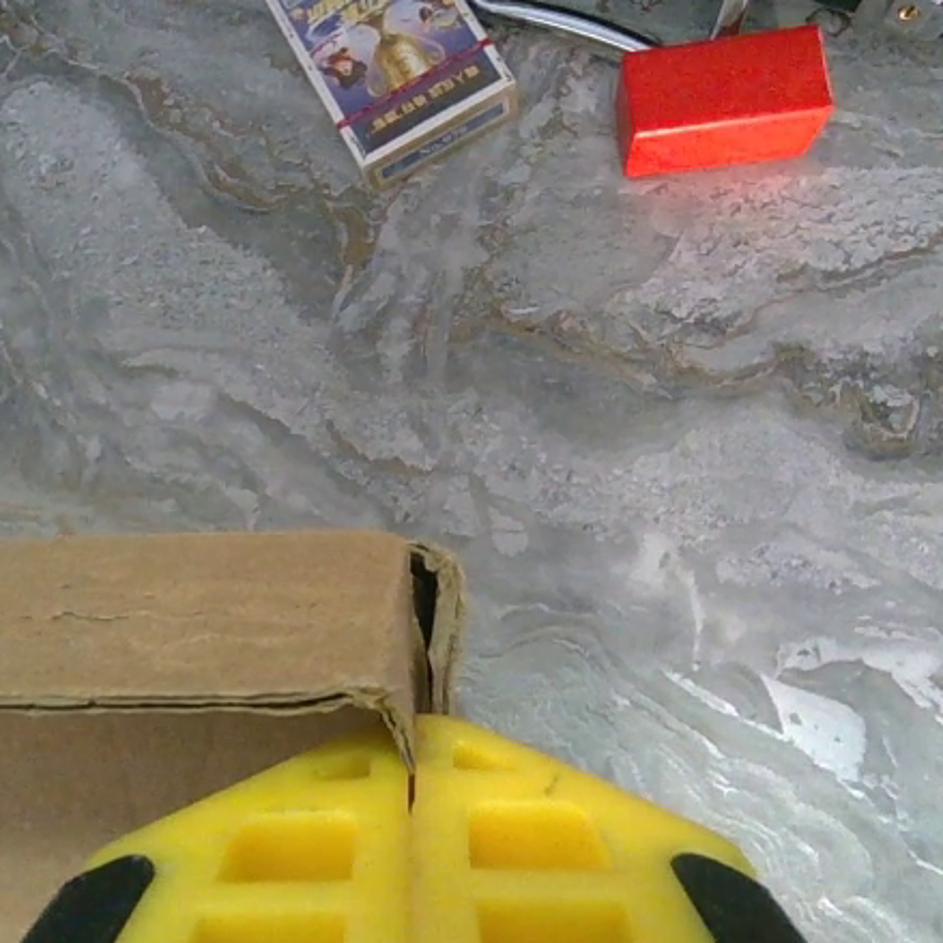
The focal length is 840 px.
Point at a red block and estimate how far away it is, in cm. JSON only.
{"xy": [740, 97], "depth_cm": 25.7}
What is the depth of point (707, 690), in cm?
26.0
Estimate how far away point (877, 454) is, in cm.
26.3
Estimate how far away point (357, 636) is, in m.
0.09
